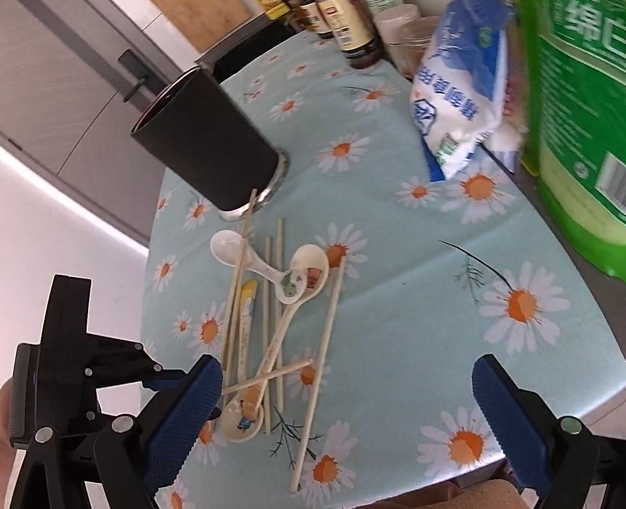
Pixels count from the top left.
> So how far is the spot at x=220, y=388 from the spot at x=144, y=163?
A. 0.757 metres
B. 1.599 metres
B
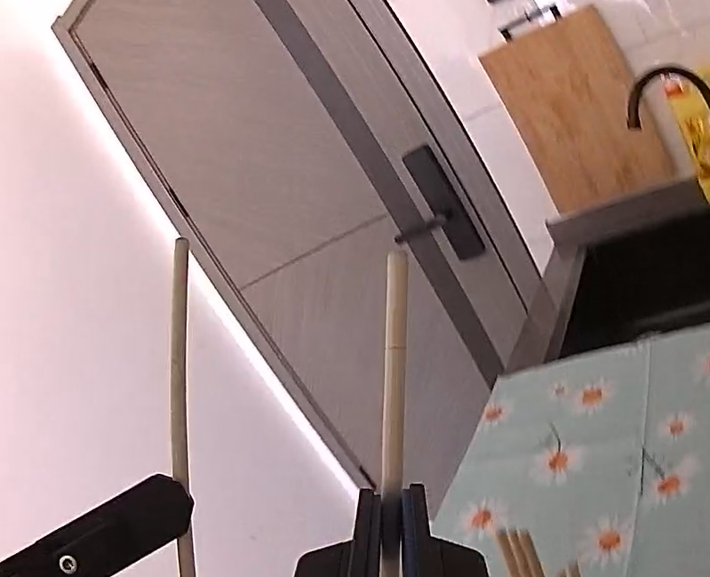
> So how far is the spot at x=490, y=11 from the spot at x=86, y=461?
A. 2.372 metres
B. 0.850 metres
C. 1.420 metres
C
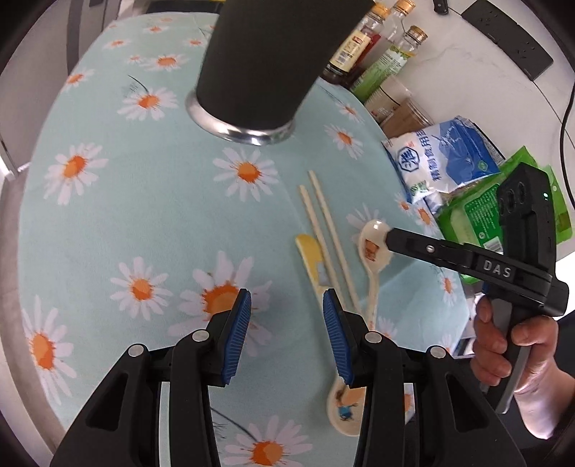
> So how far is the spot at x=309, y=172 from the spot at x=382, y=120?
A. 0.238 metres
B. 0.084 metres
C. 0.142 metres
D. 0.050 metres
A
